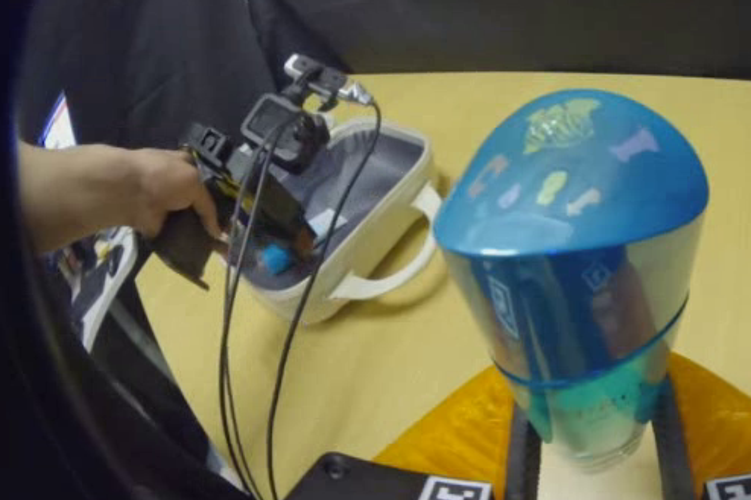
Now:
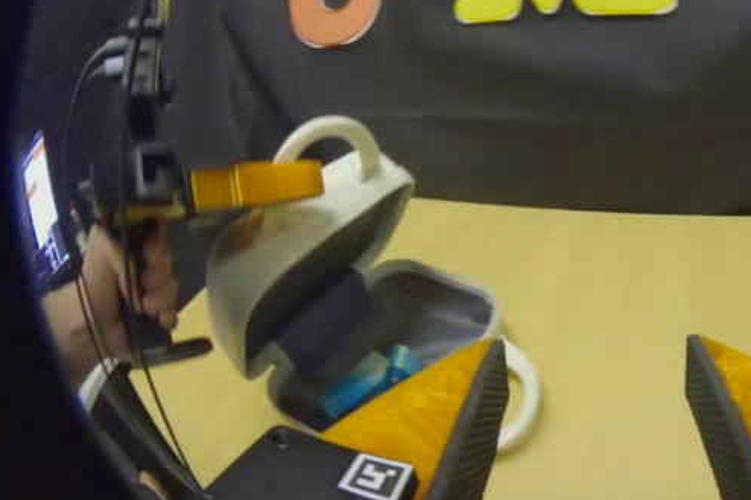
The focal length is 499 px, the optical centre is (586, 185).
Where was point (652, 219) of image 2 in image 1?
[635, 78]
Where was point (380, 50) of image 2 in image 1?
out of view
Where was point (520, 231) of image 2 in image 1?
[499, 93]
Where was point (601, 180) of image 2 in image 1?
[581, 38]
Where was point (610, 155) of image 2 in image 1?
[587, 12]
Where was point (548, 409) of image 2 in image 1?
hidden
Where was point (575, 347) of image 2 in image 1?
hidden
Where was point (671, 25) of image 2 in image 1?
out of view
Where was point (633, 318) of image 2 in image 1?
hidden
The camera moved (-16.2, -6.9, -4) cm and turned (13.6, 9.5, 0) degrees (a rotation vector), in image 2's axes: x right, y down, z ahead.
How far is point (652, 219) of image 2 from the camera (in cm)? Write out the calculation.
In image 1: (635, 78)
Lens distortion: too large to triangulate
Depth ≈ 82.6 cm
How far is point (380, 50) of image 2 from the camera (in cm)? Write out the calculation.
In image 1: out of view, so can't triangulate
Depth ≈ 82.3 cm
